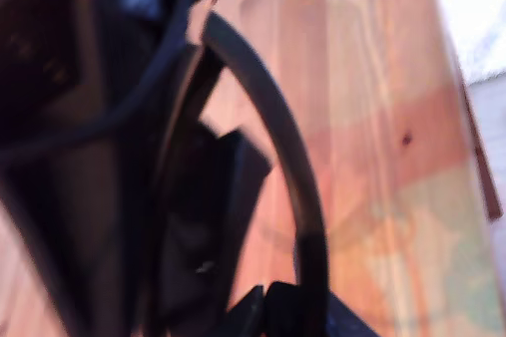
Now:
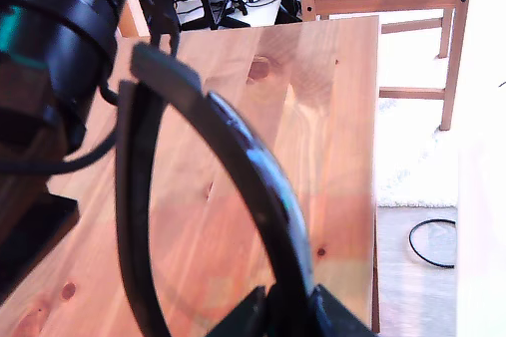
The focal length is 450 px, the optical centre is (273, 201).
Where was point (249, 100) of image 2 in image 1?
[288, 7]
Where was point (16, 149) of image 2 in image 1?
moved
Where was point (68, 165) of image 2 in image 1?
moved
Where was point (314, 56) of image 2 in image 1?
out of view
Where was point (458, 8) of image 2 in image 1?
out of view
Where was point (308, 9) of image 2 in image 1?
out of view
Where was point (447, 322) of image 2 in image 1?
out of view
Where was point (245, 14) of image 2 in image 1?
out of view
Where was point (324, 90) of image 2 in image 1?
out of view
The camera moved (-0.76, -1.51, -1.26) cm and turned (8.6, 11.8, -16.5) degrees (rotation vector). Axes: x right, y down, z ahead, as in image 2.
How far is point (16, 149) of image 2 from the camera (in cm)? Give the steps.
Same point in image 1: it moved, so can't triangulate
Depth: about 15.6 cm
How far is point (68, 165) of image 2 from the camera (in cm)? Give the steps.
Same point in image 1: it moved, so can't triangulate
Depth: about 16.7 cm
